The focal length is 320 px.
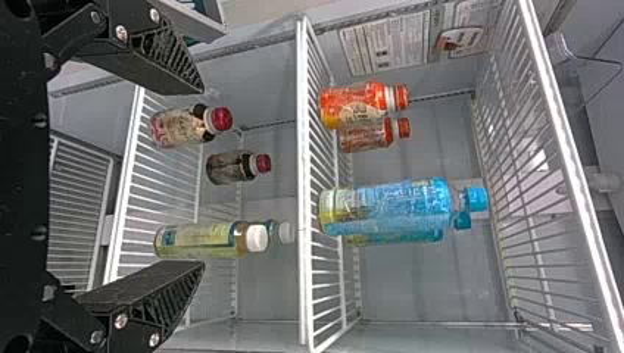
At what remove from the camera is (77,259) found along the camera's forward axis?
33.36 inches

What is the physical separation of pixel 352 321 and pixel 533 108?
44.6 cm

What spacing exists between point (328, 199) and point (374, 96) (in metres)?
0.165

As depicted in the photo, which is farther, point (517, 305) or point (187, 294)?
point (517, 305)

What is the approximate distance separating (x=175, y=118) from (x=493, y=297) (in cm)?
65.6

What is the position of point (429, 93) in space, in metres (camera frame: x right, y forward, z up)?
(0.245, 0.697, 0.179)

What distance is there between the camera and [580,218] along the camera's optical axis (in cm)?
30.2

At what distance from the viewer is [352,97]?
1.526 feet

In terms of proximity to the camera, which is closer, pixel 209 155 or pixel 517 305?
pixel 517 305

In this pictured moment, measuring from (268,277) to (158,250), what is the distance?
28.7 centimetres

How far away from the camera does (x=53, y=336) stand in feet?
0.302

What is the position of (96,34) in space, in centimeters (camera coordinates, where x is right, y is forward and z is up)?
(-7.3, 10.4, 4.6)

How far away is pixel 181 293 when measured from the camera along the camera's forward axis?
0.151 m

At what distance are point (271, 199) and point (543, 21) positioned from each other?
622mm

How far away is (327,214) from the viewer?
0.411 m

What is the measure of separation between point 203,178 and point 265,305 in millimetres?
317

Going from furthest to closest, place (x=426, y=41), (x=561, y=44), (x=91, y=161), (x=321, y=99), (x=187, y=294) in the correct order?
(x=91, y=161), (x=426, y=41), (x=321, y=99), (x=561, y=44), (x=187, y=294)

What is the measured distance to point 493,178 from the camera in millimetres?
611

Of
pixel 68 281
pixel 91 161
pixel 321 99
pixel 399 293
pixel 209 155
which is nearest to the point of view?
pixel 321 99

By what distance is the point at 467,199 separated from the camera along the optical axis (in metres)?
0.388

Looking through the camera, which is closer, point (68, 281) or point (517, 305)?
point (517, 305)

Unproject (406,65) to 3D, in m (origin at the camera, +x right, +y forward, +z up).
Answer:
(0.170, 0.604, 0.208)

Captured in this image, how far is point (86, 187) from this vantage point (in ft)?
2.931
